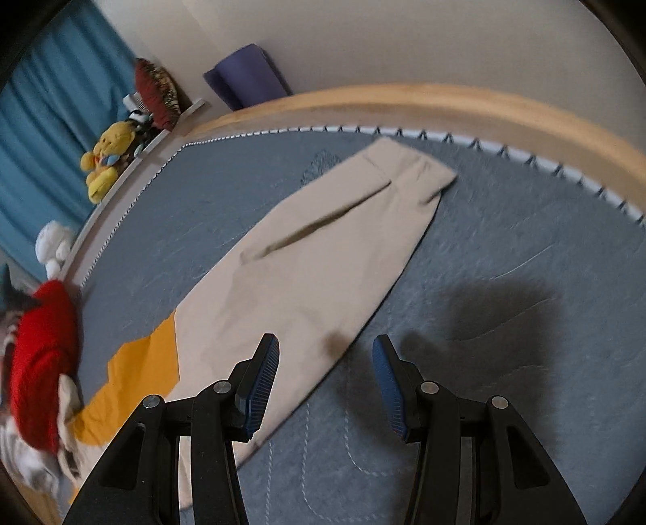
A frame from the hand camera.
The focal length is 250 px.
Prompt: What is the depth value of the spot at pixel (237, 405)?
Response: 0.07 m.

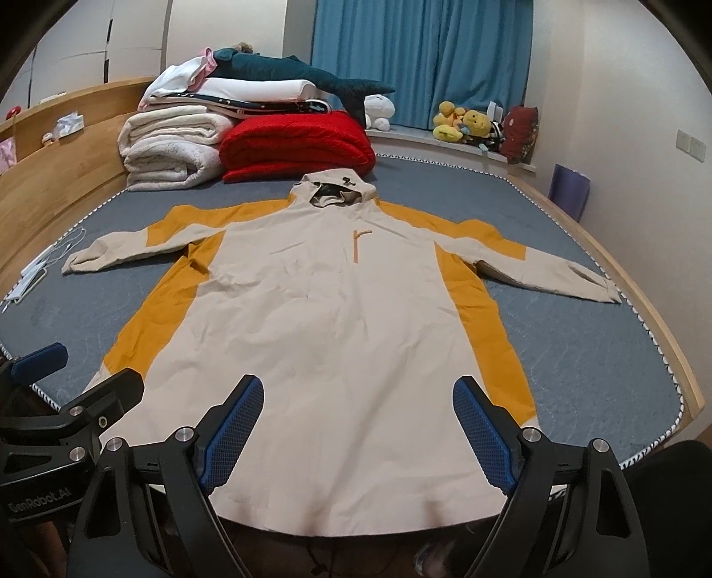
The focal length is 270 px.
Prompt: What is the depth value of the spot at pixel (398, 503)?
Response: 0.20 m.

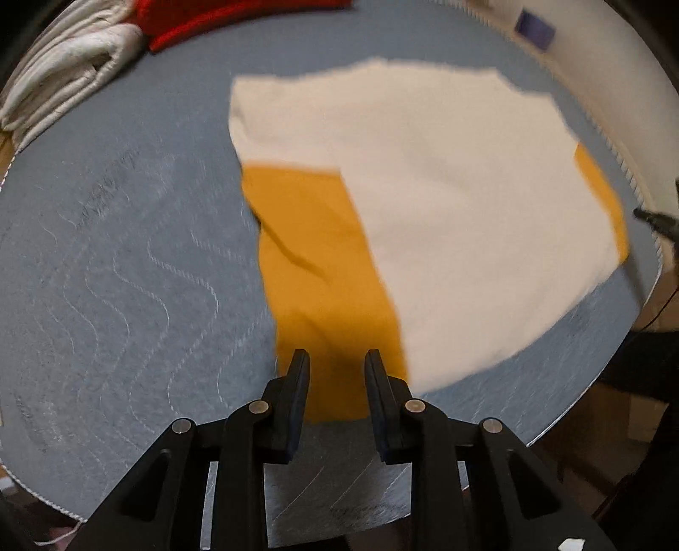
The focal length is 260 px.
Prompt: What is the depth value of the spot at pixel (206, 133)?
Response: 0.24 m.

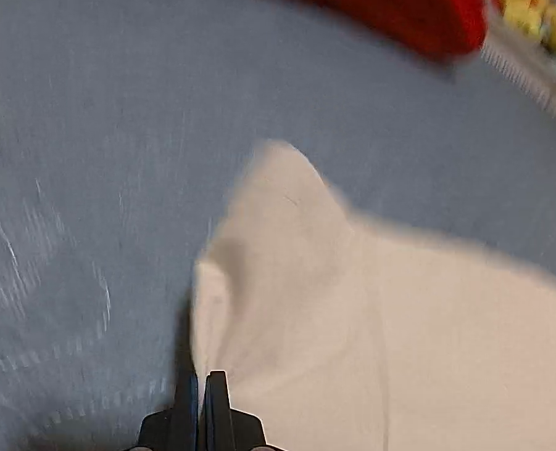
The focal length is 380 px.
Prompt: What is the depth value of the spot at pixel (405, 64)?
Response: 0.54 m.

